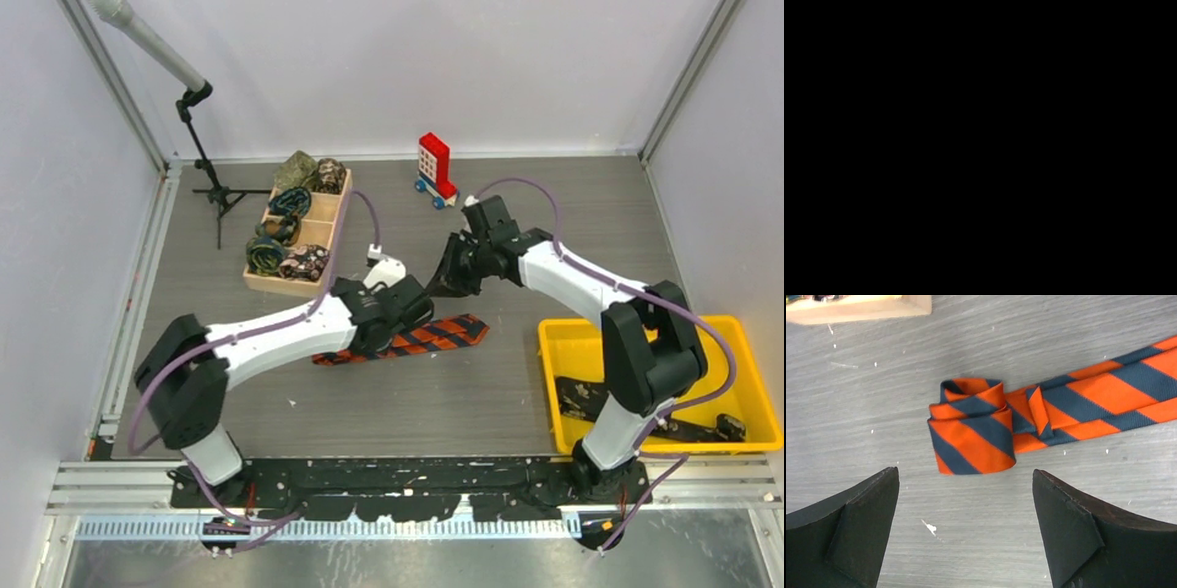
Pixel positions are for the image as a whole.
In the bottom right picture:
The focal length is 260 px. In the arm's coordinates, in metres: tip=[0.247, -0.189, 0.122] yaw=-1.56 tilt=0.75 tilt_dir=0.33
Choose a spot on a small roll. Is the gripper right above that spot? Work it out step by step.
Small roll: pixel (973, 438)
Spot straight below the gripper: (988, 453)
Error right in the image ≈ -0.013 m
Error up in the image ≈ 0.011 m
Image right, in the arm's axes = (cos(yaw), sin(yaw)) = (cos(-1.56), sin(-1.56)) = (0.011, -1.000)
Image up, in the arm's axes = (-sin(yaw), cos(yaw)) = (1.000, 0.011)
Move = error right × image right + error up × image up = -0.013 × (0.011, -1.000) + 0.011 × (1.000, 0.011) = (0.011, 0.013) m
New position = tip + move = (0.247, -0.189) + (0.011, 0.013) = (0.258, -0.176) m
Distance to move = √(0.011² + 0.013²) = 0.017 m
Lined up (within 0.02 m)? 0.017 < 0.02, so yes
